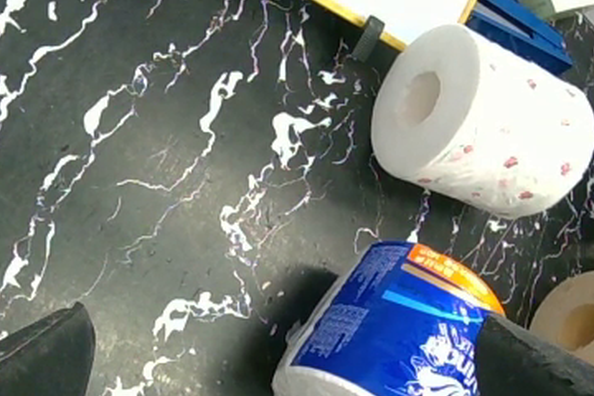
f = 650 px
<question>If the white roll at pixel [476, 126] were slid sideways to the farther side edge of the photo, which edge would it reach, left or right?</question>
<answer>left</answer>
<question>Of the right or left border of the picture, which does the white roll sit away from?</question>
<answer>left</answer>
